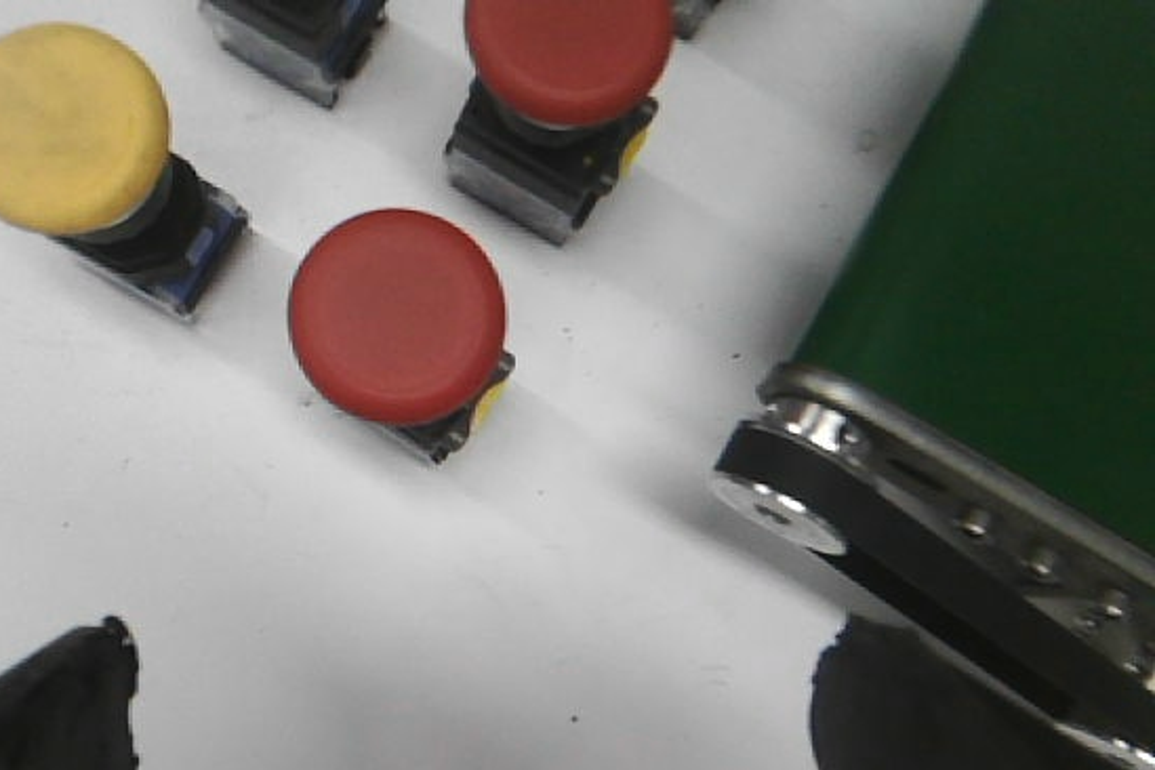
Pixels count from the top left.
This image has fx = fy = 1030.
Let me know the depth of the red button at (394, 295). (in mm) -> 178 millimeters
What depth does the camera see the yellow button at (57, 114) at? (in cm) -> 18.0 centimeters
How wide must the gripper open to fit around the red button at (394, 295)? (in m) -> 0.037 meters
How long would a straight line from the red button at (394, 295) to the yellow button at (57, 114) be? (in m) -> 0.066 meters
